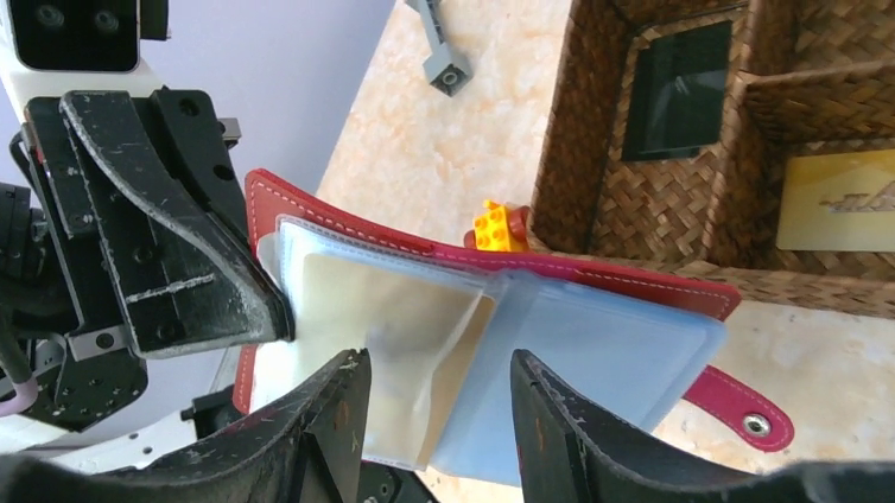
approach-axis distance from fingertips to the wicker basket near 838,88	13.8 cm.
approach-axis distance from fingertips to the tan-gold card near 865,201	12.6 cm.
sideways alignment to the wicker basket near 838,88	Right: 18.2 cm.
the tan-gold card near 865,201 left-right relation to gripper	Right.
